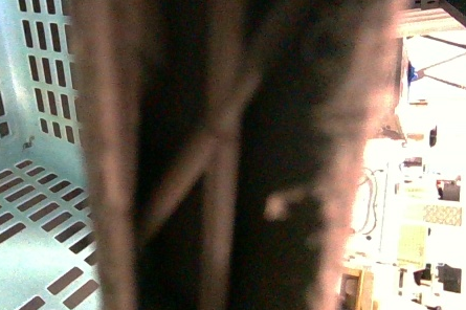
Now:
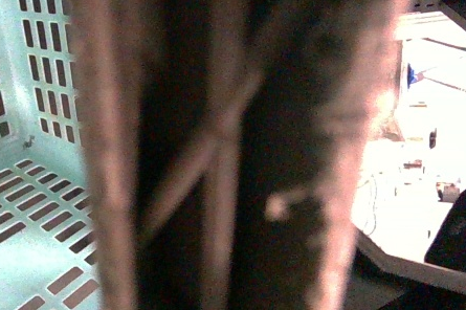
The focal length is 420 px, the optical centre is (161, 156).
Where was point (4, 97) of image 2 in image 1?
[4, 98]
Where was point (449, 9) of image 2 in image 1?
[450, 6]
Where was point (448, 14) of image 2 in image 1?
[449, 11]
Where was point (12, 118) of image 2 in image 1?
[11, 119]
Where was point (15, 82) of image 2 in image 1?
[14, 82]
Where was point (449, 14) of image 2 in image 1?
[450, 11]
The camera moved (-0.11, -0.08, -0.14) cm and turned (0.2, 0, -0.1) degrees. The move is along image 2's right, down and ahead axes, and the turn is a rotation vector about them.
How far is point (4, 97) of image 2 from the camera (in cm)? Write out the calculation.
Same point in image 1: (4, 98)
Lens distortion: small
With the camera's turn undone = (4, 98) rotated by (-0.2, 0, 0.1) degrees = (4, 99)
Shift in y = 99 - 97 = 2 px, too small to triangulate
Estimated depth: about 33.0 cm
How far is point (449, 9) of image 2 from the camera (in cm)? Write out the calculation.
Same point in image 1: (450, 6)
Lens distortion: small
With the camera's turn undone = (450, 6) rotated by (-0.2, 0, 0.1) degrees = (450, 8)
Shift in x = 450 - 449 = 1 px, too small to triangulate
Estimated depth: about 64.4 cm
